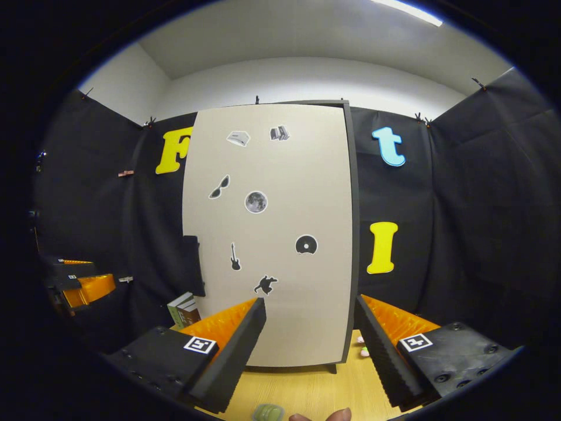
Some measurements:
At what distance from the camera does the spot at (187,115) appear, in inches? About 29.9 inches.
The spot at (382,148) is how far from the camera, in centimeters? About 70.9 centimeters.
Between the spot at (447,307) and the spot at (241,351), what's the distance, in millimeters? About 1053 millimeters.
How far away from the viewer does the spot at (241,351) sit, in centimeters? About 7.5 centimeters.
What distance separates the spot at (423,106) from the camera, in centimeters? About 82.1 centimeters.
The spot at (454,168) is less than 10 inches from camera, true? No.
